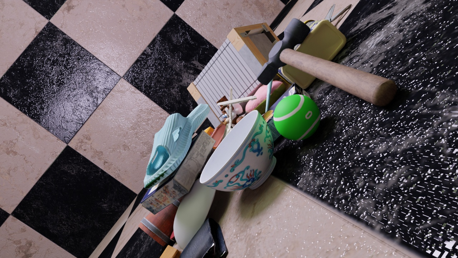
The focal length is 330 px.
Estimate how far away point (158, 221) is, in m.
0.729
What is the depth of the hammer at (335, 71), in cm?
48.5
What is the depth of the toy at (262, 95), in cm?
77.3
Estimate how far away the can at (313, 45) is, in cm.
66.9
